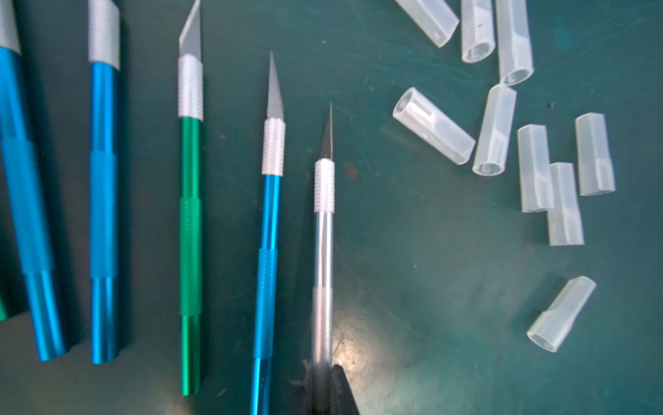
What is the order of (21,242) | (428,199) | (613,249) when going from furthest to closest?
(613,249)
(428,199)
(21,242)

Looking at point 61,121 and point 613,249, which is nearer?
point 61,121

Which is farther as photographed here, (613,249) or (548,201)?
(613,249)

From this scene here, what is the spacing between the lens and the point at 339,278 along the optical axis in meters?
0.109

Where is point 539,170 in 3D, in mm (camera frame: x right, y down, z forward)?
(101, -17, 130)

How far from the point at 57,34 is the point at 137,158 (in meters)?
0.044

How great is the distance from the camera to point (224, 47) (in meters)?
0.099

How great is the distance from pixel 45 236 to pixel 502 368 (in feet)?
0.655

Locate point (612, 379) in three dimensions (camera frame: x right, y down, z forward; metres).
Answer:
(0.163, 0.093, 0.150)

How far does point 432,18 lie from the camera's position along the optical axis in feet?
0.378

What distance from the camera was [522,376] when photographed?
13.3cm

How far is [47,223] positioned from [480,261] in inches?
6.87

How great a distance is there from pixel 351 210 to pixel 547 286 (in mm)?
116

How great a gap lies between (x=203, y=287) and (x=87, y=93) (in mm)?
75

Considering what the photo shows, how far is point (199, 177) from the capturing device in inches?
3.65

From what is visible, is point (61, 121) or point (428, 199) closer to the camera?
point (61, 121)

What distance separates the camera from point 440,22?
0.383ft

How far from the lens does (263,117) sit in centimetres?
10.2

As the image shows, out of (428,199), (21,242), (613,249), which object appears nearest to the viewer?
(21,242)

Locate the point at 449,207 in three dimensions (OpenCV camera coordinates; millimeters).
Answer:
(56, 0, 123)

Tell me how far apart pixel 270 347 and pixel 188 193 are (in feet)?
0.203

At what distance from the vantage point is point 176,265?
0.093 metres

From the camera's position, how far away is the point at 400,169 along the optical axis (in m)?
0.117
